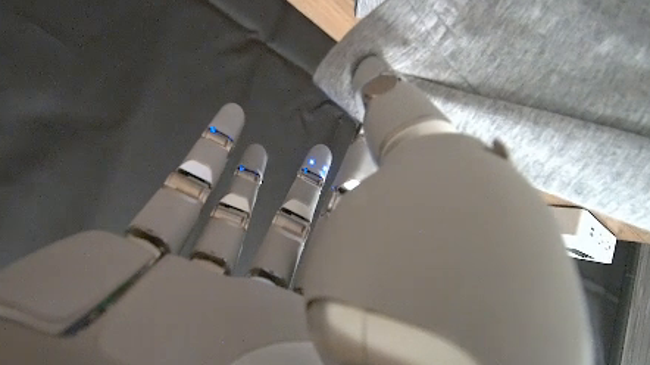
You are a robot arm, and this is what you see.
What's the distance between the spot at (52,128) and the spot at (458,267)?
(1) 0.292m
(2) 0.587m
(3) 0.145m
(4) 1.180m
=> (1)
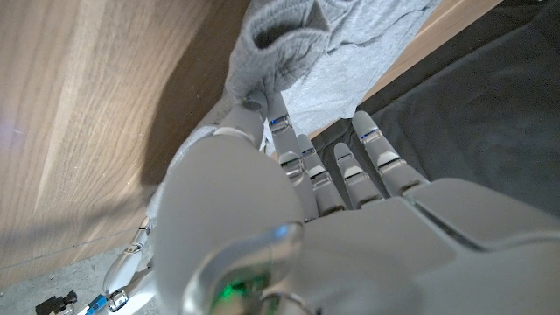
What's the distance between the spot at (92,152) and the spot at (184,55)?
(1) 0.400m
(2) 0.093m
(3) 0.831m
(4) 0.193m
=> (4)
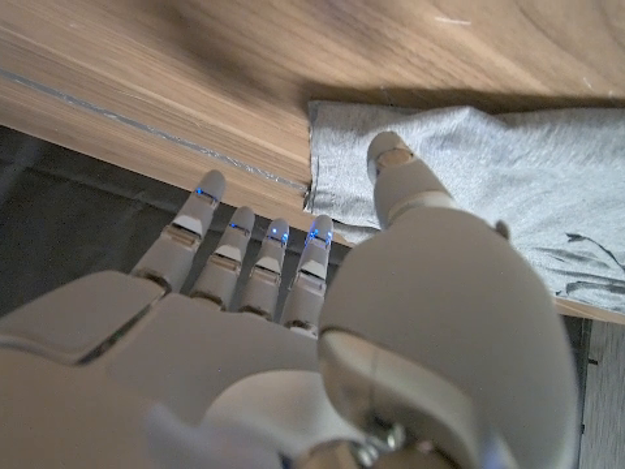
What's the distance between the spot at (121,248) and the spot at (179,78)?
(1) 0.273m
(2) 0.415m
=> (2)
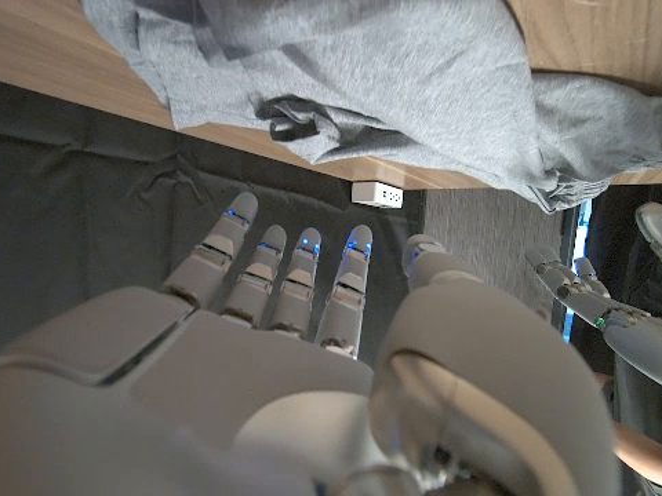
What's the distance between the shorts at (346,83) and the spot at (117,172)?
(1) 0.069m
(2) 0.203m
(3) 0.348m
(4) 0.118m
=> (3)
